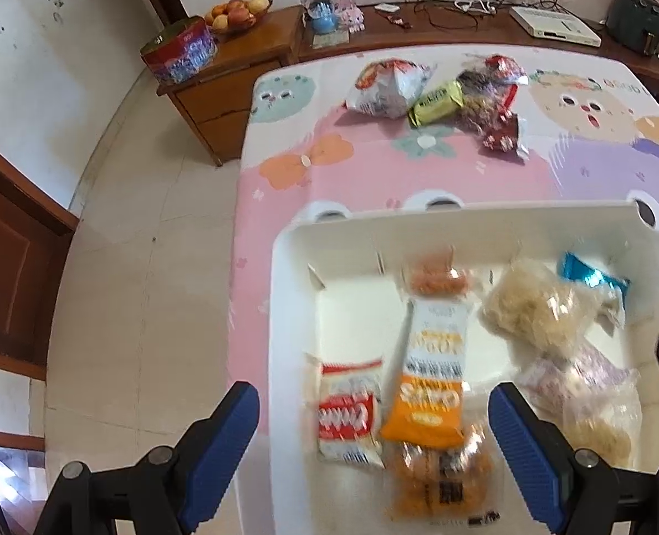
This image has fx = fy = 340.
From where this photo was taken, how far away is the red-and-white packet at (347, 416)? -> 8.8 in
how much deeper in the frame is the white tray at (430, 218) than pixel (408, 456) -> 1.2 in
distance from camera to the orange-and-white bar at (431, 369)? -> 8.5 in
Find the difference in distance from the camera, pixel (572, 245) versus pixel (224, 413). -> 5.8 in
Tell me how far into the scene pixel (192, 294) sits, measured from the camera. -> 45.3 in
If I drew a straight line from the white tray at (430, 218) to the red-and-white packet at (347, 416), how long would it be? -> 5.9 in
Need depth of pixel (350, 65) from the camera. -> 17.7 in
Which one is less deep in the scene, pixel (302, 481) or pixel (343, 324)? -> Pixel (302, 481)
